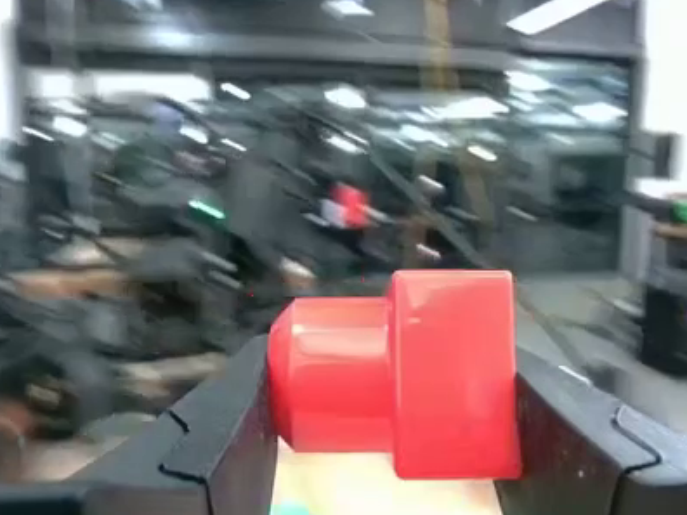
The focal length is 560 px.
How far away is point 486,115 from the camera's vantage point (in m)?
4.276

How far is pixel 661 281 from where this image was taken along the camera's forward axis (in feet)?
10.342

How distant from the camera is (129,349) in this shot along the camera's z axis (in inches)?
15.57

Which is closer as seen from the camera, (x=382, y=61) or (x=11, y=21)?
(x=11, y=21)

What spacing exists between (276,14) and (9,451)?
12.296 ft

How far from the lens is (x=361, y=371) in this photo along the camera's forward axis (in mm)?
94

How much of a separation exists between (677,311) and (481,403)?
3361 mm

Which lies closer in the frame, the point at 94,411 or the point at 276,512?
the point at 276,512

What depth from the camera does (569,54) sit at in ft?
14.340

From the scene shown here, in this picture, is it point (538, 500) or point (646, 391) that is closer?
point (538, 500)

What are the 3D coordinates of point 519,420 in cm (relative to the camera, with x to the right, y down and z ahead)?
(2.6, 2.4, 8.2)

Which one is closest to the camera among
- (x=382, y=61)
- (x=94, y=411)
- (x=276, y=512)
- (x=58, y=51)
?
(x=276, y=512)

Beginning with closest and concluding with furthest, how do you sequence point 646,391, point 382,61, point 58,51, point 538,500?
point 538,500, point 646,391, point 58,51, point 382,61

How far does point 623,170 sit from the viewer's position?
15.228ft

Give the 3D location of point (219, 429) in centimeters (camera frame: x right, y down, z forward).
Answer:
(-1.5, 2.1, 6.8)

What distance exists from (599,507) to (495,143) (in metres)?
4.526

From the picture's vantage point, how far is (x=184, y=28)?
11.591 ft

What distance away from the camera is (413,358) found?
0.091 meters

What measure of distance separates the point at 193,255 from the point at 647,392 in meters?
2.967

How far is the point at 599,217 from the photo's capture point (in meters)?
4.643

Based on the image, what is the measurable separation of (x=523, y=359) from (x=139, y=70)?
3.788 m

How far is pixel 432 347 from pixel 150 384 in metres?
0.342

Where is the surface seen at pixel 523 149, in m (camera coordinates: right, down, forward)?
(1.393, -0.835, 4.418)
